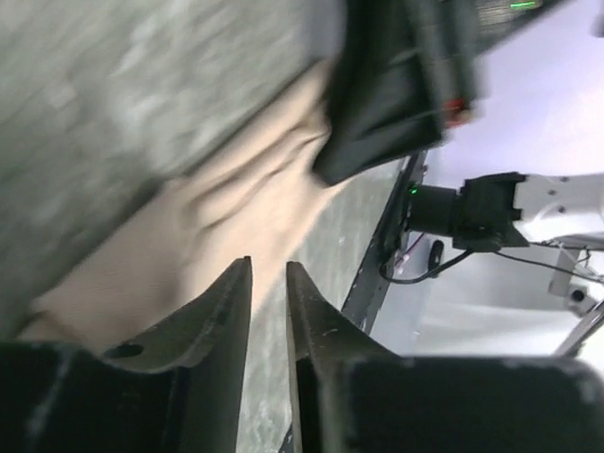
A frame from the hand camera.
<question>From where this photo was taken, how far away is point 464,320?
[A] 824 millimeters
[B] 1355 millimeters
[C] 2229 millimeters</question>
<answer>B</answer>
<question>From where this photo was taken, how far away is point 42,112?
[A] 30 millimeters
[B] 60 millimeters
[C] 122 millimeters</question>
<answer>C</answer>
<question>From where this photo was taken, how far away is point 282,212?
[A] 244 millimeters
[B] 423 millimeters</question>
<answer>A</answer>
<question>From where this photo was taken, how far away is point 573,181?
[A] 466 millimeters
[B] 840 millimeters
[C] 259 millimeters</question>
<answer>A</answer>
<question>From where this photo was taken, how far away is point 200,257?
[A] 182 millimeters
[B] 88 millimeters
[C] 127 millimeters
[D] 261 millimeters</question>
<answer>A</answer>
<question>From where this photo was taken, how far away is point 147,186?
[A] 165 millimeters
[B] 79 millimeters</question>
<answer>A</answer>
